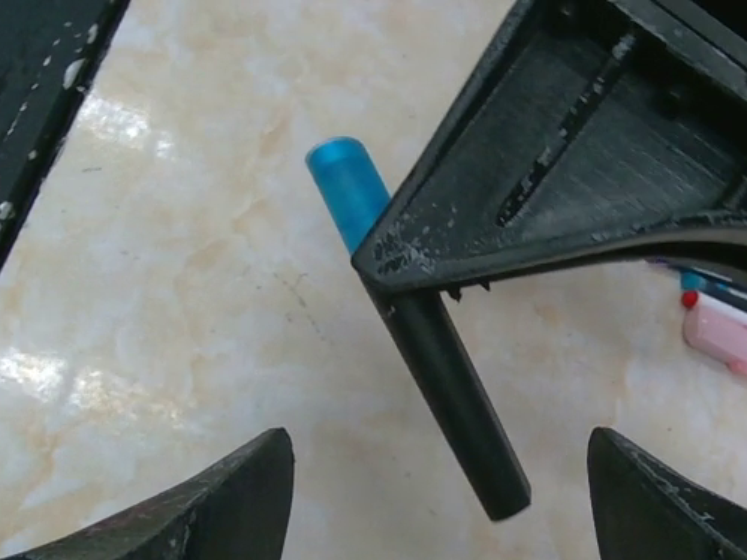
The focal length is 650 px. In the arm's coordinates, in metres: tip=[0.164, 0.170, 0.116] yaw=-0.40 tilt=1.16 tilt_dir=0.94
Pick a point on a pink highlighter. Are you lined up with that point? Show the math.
Pink highlighter: pixel (723, 337)
Going straight down, the gripper lands at: (303, 477)
Error right in the picture ≈ 0.222 m
Error up in the picture ≈ 0.082 m
Picture right, in the arm's axes = (cos(yaw), sin(yaw)) = (cos(-0.40), sin(-0.40)) = (0.921, -0.389)
Picture up, in the arm's axes = (-sin(yaw), cos(yaw)) = (0.389, 0.921)
Move = error right · picture right + error up · picture up = 0.222 · (0.921, -0.389) + 0.082 · (0.389, 0.921) = (0.236, -0.011) m
Target = tip + move = (0.164, 0.170) + (0.236, -0.011) = (0.400, 0.159) m
Distance to move = √(0.236² + (-0.011)²) = 0.236 m
Lined up (within 0.02 m)? 0.236 ≥ 0.02, so no
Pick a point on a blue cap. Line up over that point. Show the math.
Blue cap: pixel (339, 163)
Going straight down, the gripper lands at: (303, 477)
Error right in the picture ≈ -0.025 m (measured parallel to the ground, though from here the point appears right of the landing spot)
Error up in the picture ≈ 0.070 m
Picture right, in the arm's axes = (cos(yaw), sin(yaw)) = (cos(-0.40), sin(-0.40)) = (0.921, -0.389)
Picture up, in the arm's axes = (-sin(yaw), cos(yaw)) = (0.389, 0.921)
Move = error right · picture right + error up · picture up = -0.025 · (0.921, -0.389) + 0.070 · (0.389, 0.921) = (0.004, 0.074) m
Target = tip + move = (0.164, 0.170) + (0.004, 0.074) = (0.168, 0.244) m
Distance to move = √(0.004² + 0.074²) = 0.074 m
Lined up before the move (within 0.02 m)? 0.074 ≥ 0.02, so no
